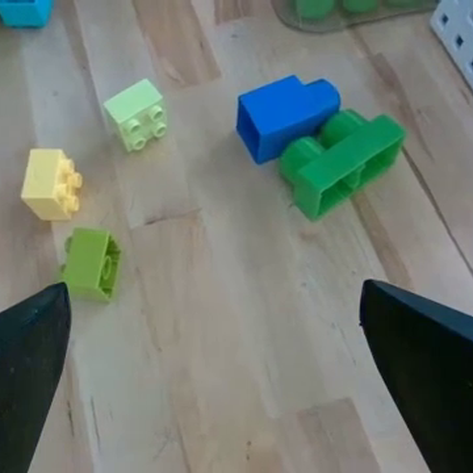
Which direction on screen, down or up, brings the yellow brick at (51, 185) to the blue brick at (285, 109)?
up
Looking at the picture, are the fingertips to the right or to the left of the yellow brick at (51, 185)?
right
In relation to the green brick at (335, 163), is the yellow brick at (51, 185) right or left in the image?
left
In the photo, does the blue brick at (285, 109) lie right or left of the yellow brick at (51, 185)?
right
If the gripper moves 0.2 meters straight forward, do its fingertips undershoot the position level with the yellow brick at (51, 185)? Write 1 for yes and 0 for no.
0
